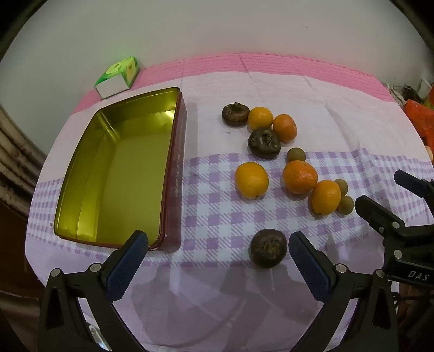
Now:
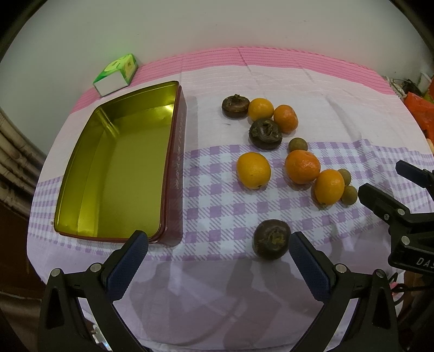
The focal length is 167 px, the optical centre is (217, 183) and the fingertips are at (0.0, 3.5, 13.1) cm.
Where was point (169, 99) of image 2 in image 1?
[170, 105]
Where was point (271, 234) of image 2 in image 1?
[267, 243]
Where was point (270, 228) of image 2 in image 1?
[266, 237]
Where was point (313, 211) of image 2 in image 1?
[309, 220]
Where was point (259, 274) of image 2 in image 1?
[255, 282]
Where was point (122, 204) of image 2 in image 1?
[121, 209]
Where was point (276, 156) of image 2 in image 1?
[275, 166]
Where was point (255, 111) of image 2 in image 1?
[255, 120]
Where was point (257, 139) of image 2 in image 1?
[255, 148]
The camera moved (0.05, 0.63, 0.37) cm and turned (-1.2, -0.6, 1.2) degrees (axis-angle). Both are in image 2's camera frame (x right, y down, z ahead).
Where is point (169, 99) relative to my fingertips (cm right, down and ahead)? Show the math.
In image 1: (170, 105)
Lens distortion: too large to triangulate
Estimated depth ≈ 26.7 cm
Right of the camera ≈ -8.7 cm
Down from the camera ≈ -15.3 cm
From the fingertips = (right, down, depth) - fingertips = (-8.7, -15.3, 26.7) - (0.0, 3.5, 13.1) = (-8.7, -18.8, 13.6) cm
Between the fingers? no
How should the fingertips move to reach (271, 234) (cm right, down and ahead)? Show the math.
In image 1: (267, 243)
Lens distortion: small
Without the rotation = (267, 243) rotated by (1.2, 0.6, -1.2) degrees = (270, 238)
Parallax in y = 238 - 234 = 4 px, too small to triangulate
Estimated depth ≈ 15.0 cm
Right of the camera ≈ 5.3 cm
Down from the camera ≈ 4.9 cm
From the fingertips = (right, down, depth) - fingertips = (5.3, 4.9, 15.0) - (0.0, 3.5, 13.1) = (5.3, 1.4, 1.9) cm
Between the fingers? no
